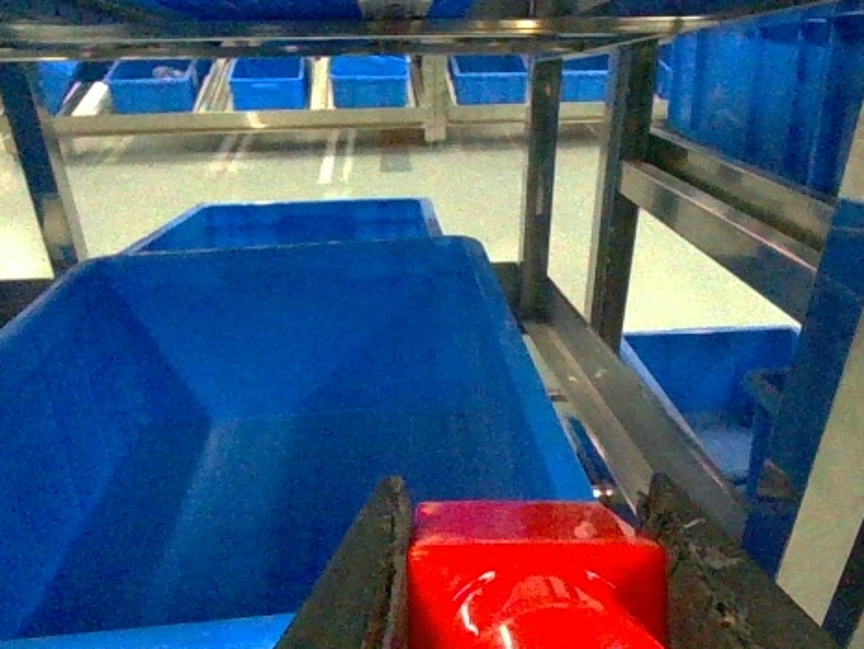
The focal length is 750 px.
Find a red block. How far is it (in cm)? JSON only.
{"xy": [540, 644], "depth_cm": 6.9}
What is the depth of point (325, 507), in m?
0.569
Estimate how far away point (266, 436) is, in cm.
65.9
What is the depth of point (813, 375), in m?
0.343
